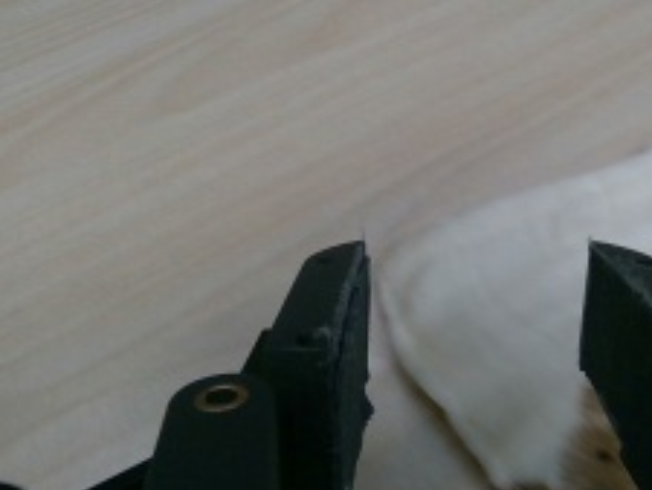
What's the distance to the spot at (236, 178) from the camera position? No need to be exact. Roughly 15 cm from the viewpoint.
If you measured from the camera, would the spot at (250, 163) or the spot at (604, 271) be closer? The spot at (604, 271), I think.
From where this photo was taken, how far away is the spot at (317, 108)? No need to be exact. The camera is 16 cm from the spot at (317, 108).
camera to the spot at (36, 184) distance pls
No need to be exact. Maybe 16 cm.
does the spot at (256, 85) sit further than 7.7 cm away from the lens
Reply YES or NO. YES
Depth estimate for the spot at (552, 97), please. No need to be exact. Looks like 16 cm.
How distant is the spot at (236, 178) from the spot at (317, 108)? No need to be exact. It's about 3 cm.
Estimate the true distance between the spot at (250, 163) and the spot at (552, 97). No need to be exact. Somewhere around 8 cm.
